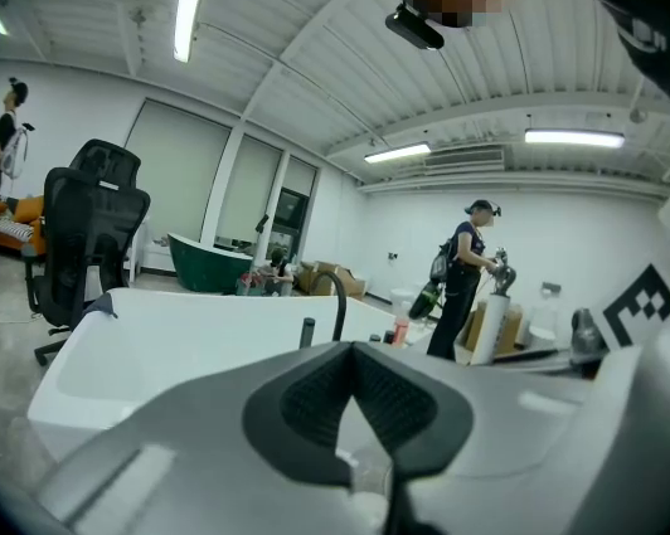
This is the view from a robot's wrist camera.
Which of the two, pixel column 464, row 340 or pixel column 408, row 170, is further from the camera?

pixel column 408, row 170

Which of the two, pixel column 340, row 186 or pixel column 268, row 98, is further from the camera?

pixel column 340, row 186

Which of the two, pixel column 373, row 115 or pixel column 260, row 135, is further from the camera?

pixel column 260, row 135

